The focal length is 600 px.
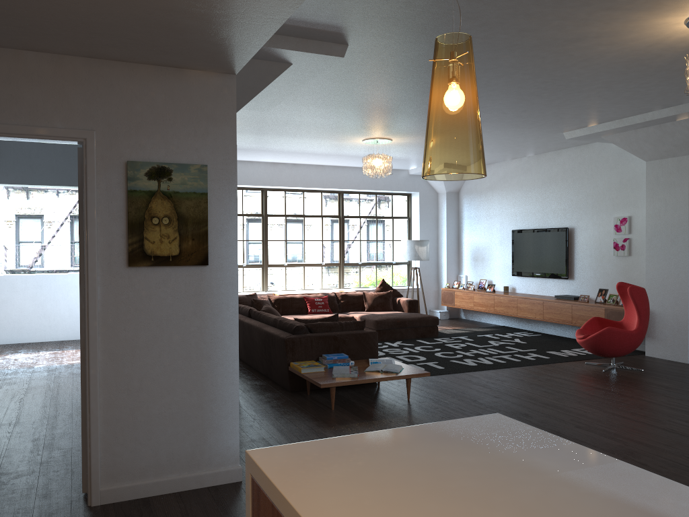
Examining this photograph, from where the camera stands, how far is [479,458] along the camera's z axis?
5.35ft

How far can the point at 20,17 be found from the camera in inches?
107

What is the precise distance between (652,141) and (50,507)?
24.4 feet

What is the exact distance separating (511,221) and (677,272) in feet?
11.6

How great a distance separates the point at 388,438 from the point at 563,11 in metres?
3.32

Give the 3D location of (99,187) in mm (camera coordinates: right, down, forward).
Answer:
(-1371, -398, 3345)

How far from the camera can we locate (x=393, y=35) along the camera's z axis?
437 centimetres

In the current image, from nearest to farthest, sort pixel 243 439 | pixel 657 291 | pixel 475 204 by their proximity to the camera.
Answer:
pixel 243 439 < pixel 657 291 < pixel 475 204

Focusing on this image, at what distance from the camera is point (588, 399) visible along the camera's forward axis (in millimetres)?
5609

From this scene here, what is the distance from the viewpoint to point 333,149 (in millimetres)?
9373

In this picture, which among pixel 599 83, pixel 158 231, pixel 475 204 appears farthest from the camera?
pixel 475 204

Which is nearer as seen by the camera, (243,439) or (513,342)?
(243,439)

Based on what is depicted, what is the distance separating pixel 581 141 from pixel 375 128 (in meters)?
3.26

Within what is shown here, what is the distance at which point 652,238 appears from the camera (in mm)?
7724

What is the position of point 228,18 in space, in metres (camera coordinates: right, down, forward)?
(-0.54, -1.11, 2.76)

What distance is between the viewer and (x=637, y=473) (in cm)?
152

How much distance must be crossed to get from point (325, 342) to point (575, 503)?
4792mm

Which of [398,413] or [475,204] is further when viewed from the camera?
[475,204]

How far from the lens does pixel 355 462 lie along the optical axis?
1604 millimetres

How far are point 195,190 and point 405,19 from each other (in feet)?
6.11

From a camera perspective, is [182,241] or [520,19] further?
[520,19]

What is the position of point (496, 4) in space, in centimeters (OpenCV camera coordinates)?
(97, -163, 382)

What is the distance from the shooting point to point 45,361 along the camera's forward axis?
7.70m
